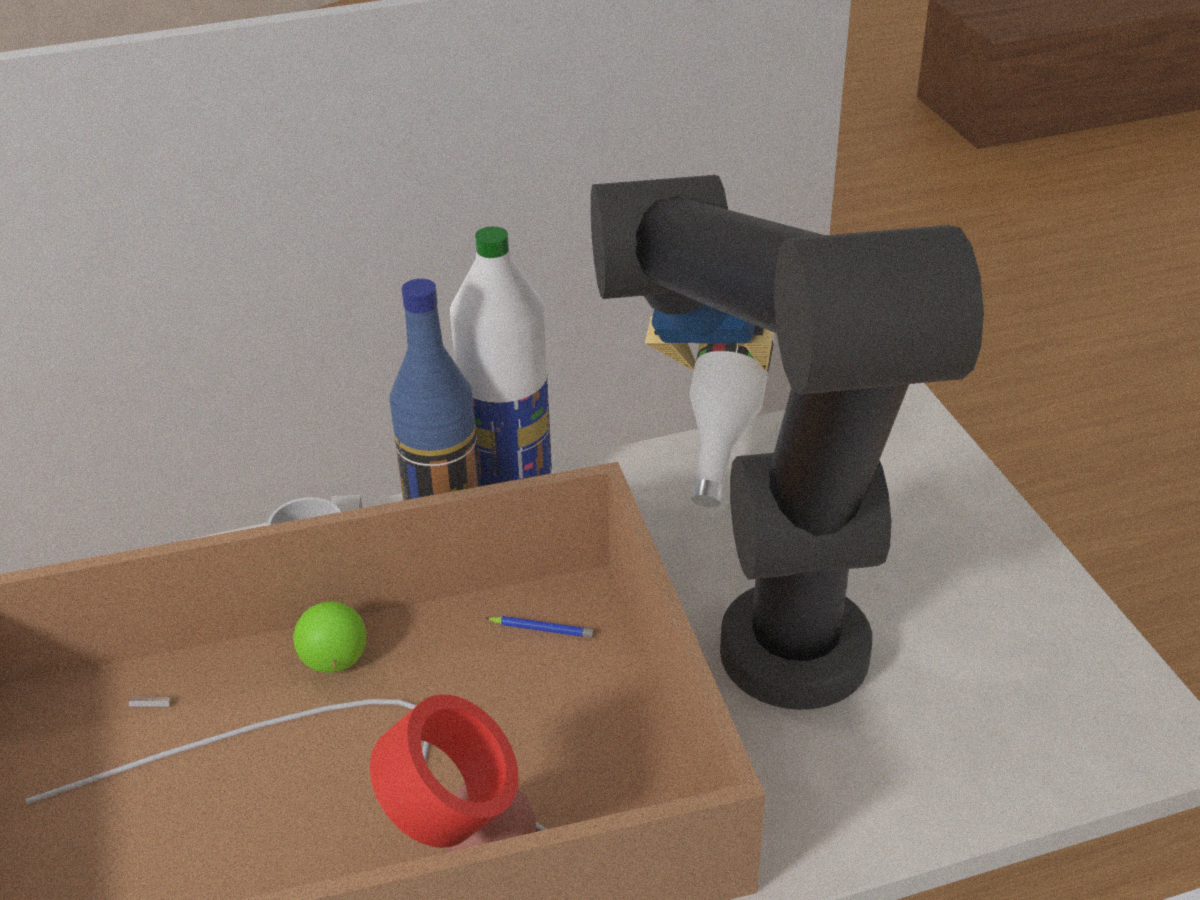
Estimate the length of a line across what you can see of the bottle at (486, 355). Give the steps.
Actual size ≈ 8.4 cm
Edges: (455, 359), (545, 350)
Size in the image = √((545 - 455)² + (359 - 350)²) = 90 px
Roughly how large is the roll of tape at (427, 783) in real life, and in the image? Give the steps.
Actual size ≈ 10.6 cm
Edges: (388, 815), (498, 727)
Size in the image = √((498 - 388)² + (815 - 727)²) = 141 px
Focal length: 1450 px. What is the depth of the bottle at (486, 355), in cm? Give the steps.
Depth = focal length × actual size / size in the image = 1450 × 8.4 / 90 = 135.3 cm
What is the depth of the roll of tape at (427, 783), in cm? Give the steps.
Depth = focal length × actual size / size in the image = 1450 × 10.6 / 141 = 109.0 cm
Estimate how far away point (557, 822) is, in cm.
117.5
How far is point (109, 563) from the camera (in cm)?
125.5
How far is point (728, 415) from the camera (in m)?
1.457
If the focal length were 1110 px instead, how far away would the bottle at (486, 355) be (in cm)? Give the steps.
Depth = focal length × actual size / size in the image = 1110 × 8.4 / 90 = 103.6 cm
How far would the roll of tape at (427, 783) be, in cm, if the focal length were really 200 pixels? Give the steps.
Depth = focal length × actual size / size in the image = 200 × 10.6 / 141 = 15.0 cm
